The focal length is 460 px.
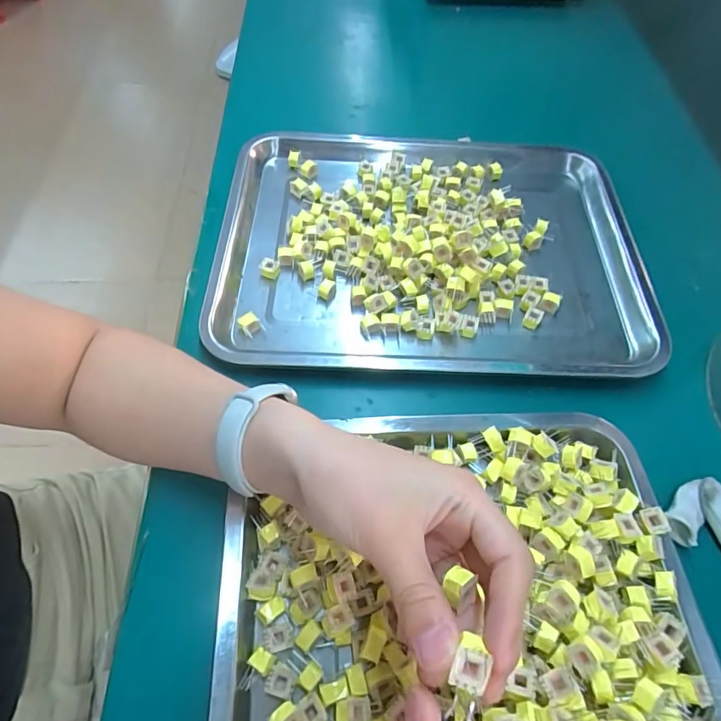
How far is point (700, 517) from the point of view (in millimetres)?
327

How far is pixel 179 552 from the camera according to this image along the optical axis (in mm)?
302

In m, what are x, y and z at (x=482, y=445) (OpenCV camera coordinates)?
(0.090, 0.063, 0.337)

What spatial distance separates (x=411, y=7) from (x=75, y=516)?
78.9 cm

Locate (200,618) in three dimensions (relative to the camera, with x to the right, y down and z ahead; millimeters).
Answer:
(-98, 159, 282)

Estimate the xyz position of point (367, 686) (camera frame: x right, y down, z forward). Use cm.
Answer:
(0.4, 18.9, 26.5)

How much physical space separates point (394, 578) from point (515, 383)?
0.737 feet

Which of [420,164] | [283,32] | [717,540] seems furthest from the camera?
[283,32]

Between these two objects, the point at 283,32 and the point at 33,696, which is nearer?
the point at 33,696

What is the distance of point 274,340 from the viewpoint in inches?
15.50

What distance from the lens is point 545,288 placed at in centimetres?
41.7

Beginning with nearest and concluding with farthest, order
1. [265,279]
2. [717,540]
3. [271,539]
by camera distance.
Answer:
[271,539]
[717,540]
[265,279]

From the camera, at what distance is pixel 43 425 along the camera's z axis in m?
0.328

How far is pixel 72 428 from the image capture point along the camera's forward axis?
12.94 inches

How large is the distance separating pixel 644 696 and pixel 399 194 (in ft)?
1.391

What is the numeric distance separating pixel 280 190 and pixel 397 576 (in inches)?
16.24

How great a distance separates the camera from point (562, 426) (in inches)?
13.52

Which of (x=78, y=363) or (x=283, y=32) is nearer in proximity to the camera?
(x=78, y=363)

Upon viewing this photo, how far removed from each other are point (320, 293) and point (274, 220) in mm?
108

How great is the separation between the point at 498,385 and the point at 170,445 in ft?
0.840

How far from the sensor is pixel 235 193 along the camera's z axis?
0.430m

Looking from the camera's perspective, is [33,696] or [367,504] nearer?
[367,504]

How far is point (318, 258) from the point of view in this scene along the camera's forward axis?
0.427 m
